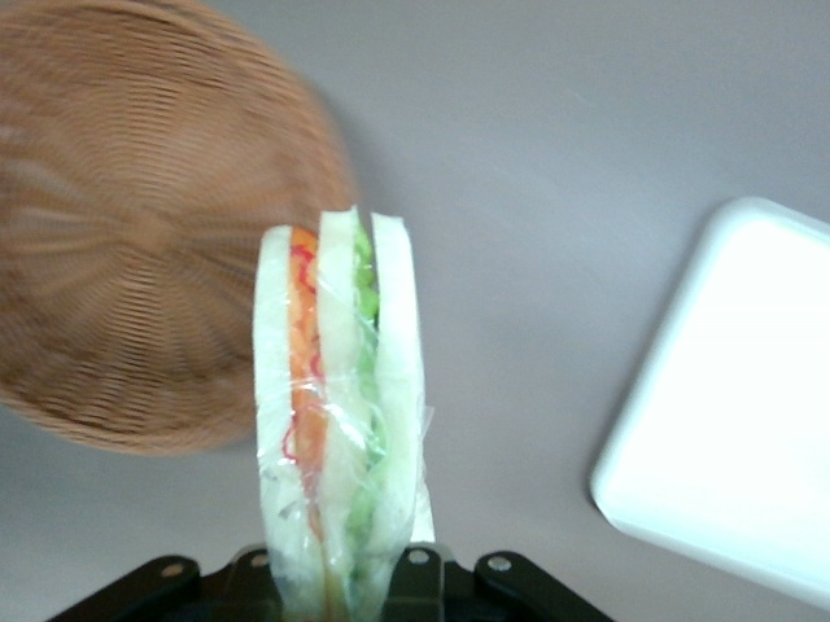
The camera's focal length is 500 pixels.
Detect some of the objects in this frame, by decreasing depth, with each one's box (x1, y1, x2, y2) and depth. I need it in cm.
white plastic tray: [591, 198, 830, 609]; 39.5 cm
brown wicker basket: [0, 0, 354, 454]; 35.3 cm

